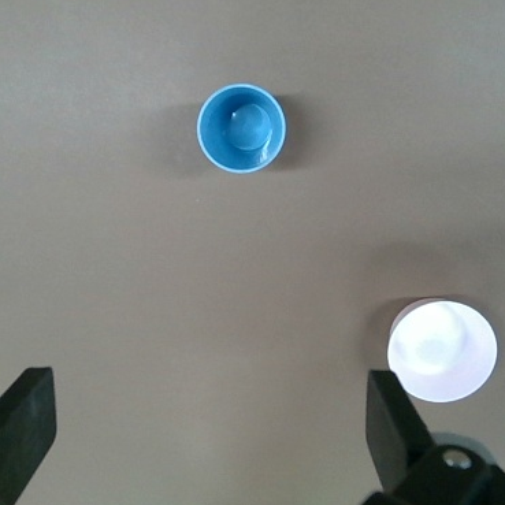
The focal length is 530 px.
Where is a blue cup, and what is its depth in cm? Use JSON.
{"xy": [241, 123], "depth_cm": 59.2}
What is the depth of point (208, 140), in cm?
55.5
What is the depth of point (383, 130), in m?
0.584
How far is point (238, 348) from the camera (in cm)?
63.5
